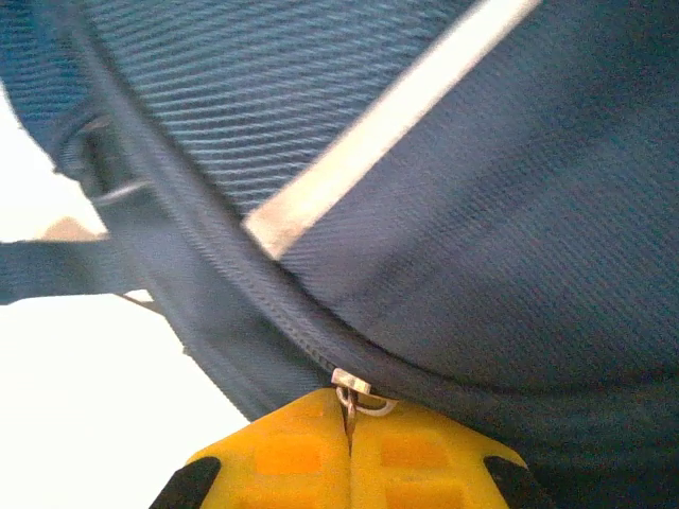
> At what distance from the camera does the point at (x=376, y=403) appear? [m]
0.080 metres.
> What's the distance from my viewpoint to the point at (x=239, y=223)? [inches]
3.4 inches.
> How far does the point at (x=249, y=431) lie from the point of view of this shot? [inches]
2.8 inches.
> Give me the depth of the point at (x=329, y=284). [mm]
82 millimetres.
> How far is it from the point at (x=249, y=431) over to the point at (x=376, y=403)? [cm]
2.4 centimetres.
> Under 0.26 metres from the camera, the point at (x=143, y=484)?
Yes.
